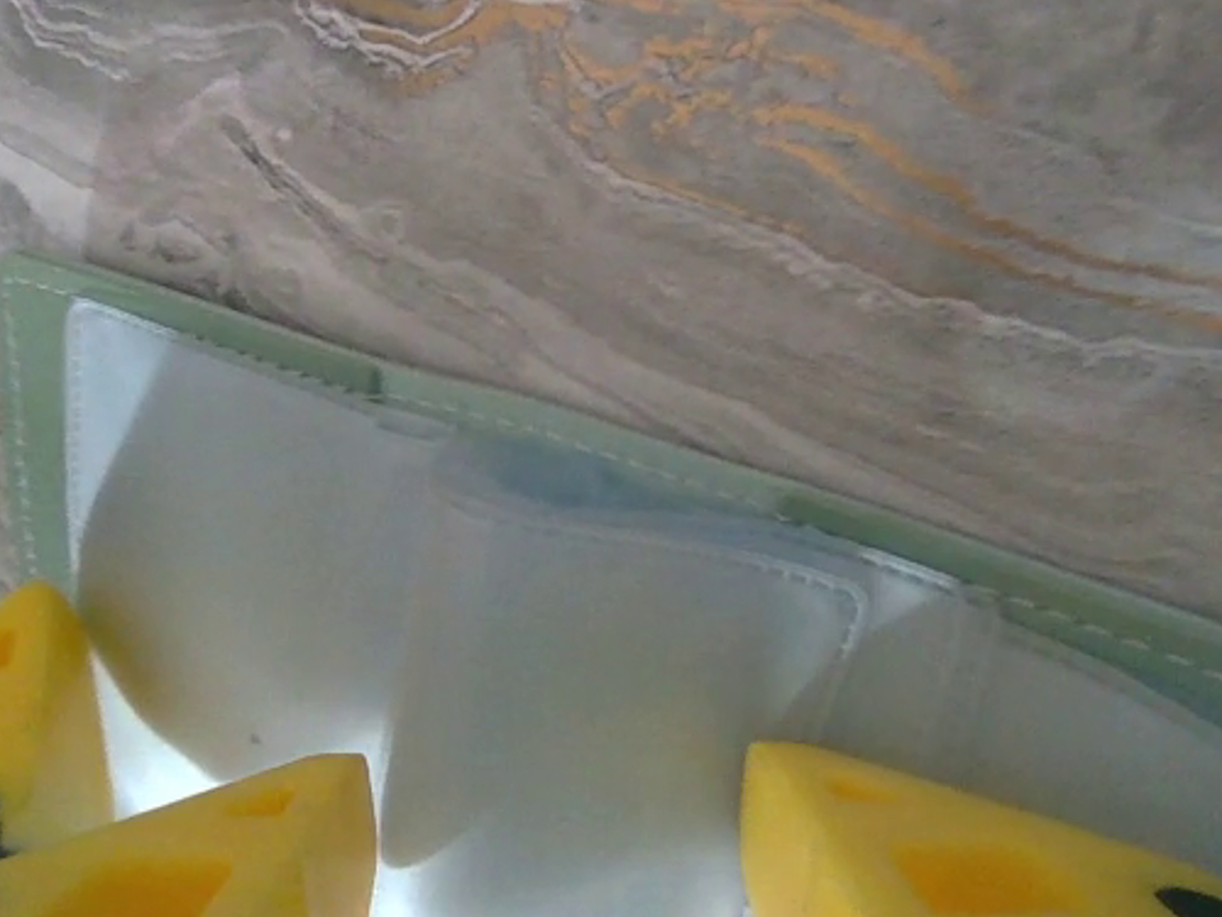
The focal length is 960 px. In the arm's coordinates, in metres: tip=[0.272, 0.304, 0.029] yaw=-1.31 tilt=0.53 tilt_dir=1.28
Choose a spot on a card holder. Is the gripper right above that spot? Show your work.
Card holder: at (568, 629)
Spot straight below the gripper: (602, 744)
Gap right in the picture ≈ -0.004 m
Gap up in the picture ≈ 0.012 m
Picture right, in the arm's axes = (cos(yaw), sin(yaw)) = (cos(-1.31), sin(-1.31)) = (0.258, -0.966)
Picture up, in the arm's axes = (-sin(yaw), cos(yaw)) = (0.966, 0.258)
Move = gap right * picture right + gap up * picture up = -0.004 * (0.258, -0.966) + 0.012 * (0.966, 0.258) = (0.011, 0.007) m
Goal = tip + move = (0.272, 0.304) + (0.011, 0.007) = (0.283, 0.311) m
Distance to move = sqrt(0.011^2 + 0.007^2) = 0.013 m
Lined up (within 0.02 m)? 0.013 < 0.02, so yes
